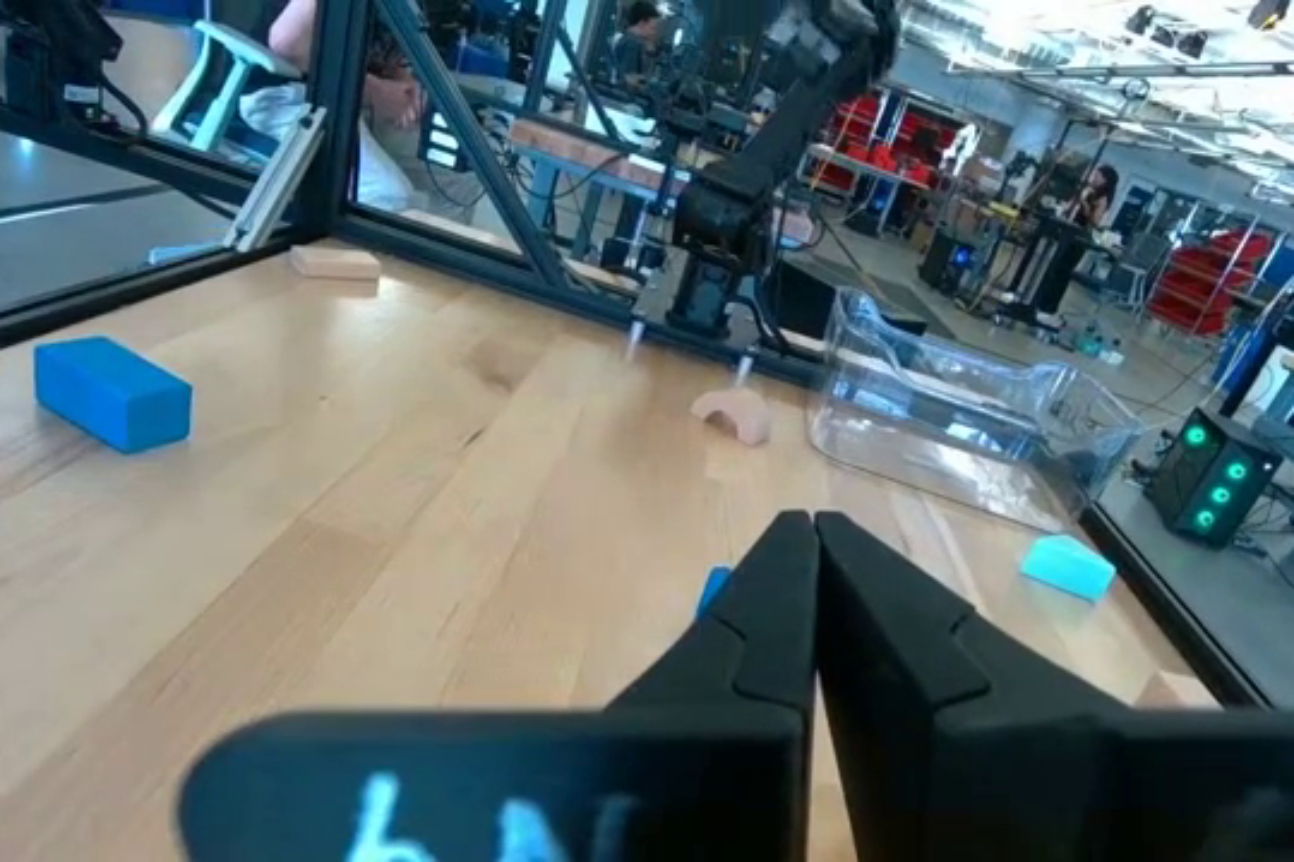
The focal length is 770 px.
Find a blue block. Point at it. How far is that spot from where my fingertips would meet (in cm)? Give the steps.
Where the fingertips would meet: at (813, 559), depth ≈ 10.9 cm
Blue block: at (104, 390), depth ≈ 34.8 cm
Forward = object depth - fingertip depth = 34.8 - 10.9 = 23.9 cm
Right of the fingertips ≈ -30.2 cm
Down from the fingertips ≈ -3.6 cm
Straight-line distance = √(forward² + right² + down²) = √(23.9² + (-30.2)² + (-3.6)²) = 38.7 cm
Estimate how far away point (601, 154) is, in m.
2.006
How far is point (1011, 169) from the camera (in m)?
4.514
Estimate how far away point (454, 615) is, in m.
0.327
